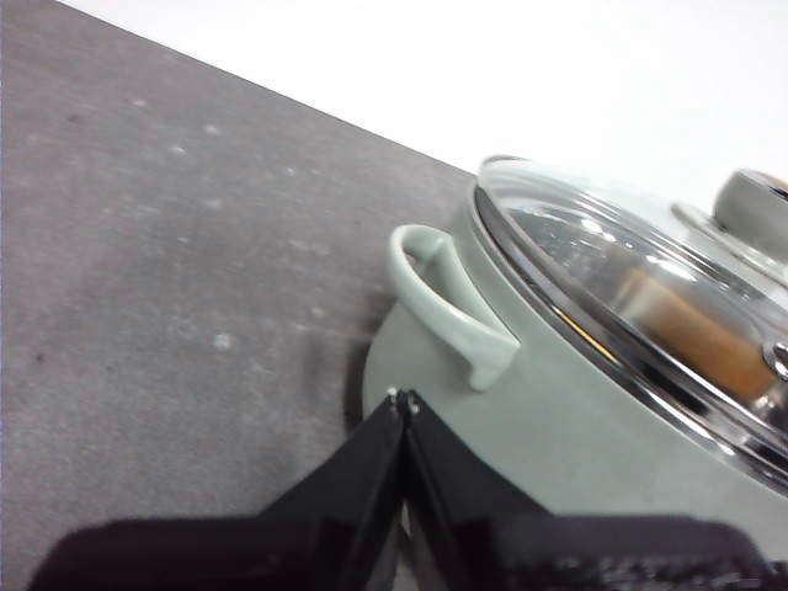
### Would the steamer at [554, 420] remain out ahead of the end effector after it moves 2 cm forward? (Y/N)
Y

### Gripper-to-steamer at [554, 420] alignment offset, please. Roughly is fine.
Go 5 cm to the right and 3 cm down.

